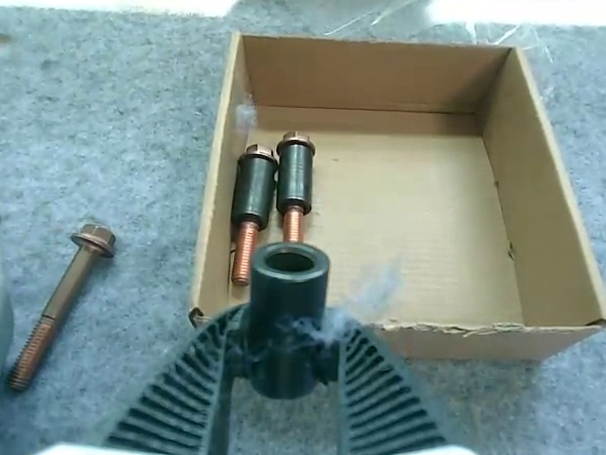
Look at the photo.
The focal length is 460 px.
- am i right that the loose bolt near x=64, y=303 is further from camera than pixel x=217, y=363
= yes
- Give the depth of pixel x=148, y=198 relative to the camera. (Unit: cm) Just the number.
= 24.4
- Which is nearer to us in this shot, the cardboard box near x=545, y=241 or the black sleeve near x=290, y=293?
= black sleeve
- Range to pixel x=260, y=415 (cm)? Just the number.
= 19.1
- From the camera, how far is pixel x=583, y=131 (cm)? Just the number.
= 28.4
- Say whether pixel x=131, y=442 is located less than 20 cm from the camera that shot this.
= yes
